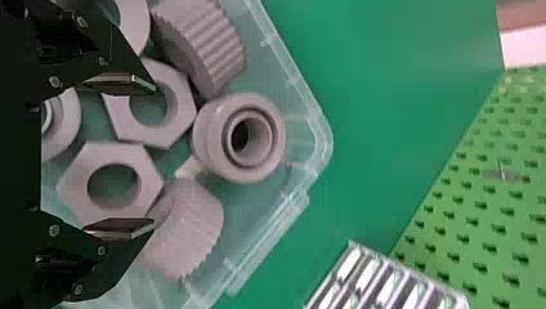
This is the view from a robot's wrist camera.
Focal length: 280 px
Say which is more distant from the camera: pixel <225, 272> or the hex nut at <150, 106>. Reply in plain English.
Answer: the hex nut at <150, 106>
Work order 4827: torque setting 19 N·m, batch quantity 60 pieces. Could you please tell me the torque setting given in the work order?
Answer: The torque setting is 19 N·m.
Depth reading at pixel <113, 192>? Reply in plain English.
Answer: That's 0.329 m.
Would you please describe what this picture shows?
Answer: A black gripper is positioned over a clear plastic container of grey hex nuts and ridged round parts, with a ridged metallic object and a perforated green panel nearby.
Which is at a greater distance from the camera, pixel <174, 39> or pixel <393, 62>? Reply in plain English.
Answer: Pixel <393, 62> is further away.
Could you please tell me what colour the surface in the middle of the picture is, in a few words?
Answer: Plain green
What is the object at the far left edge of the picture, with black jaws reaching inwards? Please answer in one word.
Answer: Gripper
